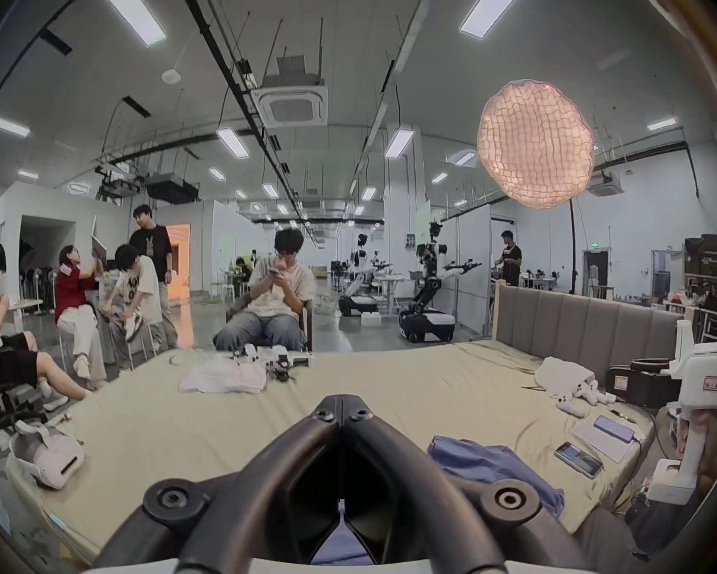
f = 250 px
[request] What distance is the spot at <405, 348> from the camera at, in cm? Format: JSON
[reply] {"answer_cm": 277}
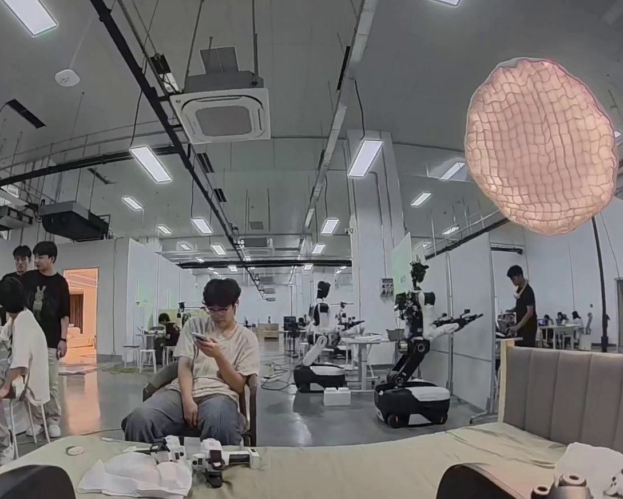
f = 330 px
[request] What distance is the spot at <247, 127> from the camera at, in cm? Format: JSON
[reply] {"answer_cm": 374}
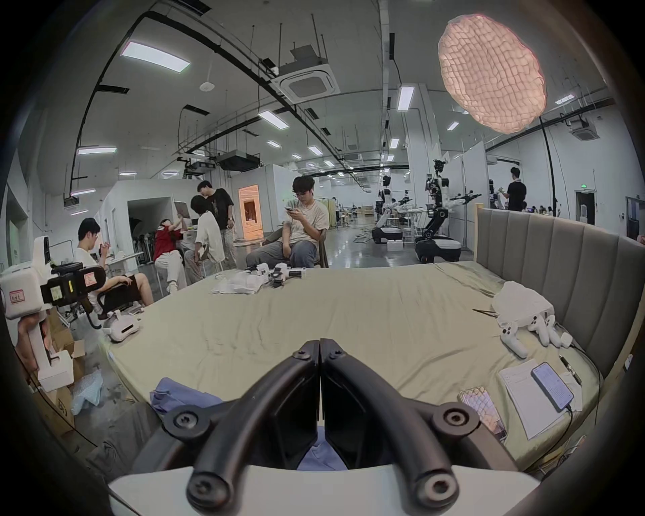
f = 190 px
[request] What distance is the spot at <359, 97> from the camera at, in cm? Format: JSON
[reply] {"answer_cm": 509}
